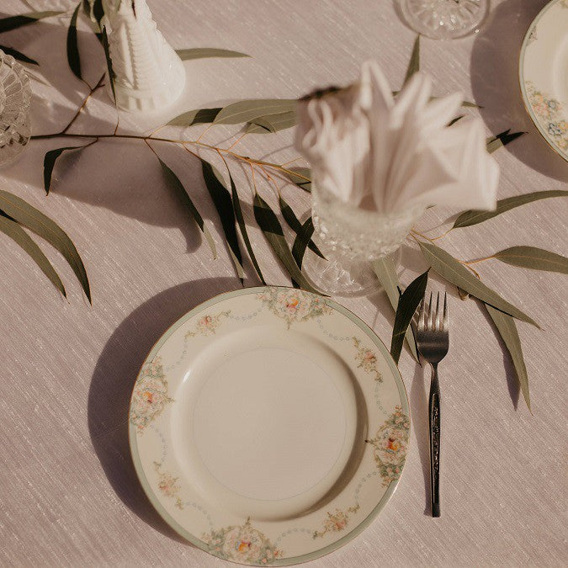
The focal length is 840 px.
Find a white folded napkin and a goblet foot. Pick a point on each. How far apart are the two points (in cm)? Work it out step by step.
White folded napkin: pixel (395, 145), depth ≈ 55.7 cm
Goblet foot: pixel (342, 275), depth ≈ 75.1 cm
Offset in the image plane ≈ 8.7 cm
Depth offset = 75.1 - 55.7 = 19.4 cm
Straight-line distance = sqrt(offset in the image plane^2 + depth offset^2) = sqrt(8.7^2 + 19.4^2) = 21.3 cm
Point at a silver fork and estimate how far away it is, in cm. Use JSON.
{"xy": [433, 356], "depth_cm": 72.4}
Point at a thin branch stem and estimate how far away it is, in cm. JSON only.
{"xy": [172, 142], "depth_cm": 77.2}
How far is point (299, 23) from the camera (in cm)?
80.6
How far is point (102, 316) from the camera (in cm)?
73.6
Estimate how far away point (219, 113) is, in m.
0.76
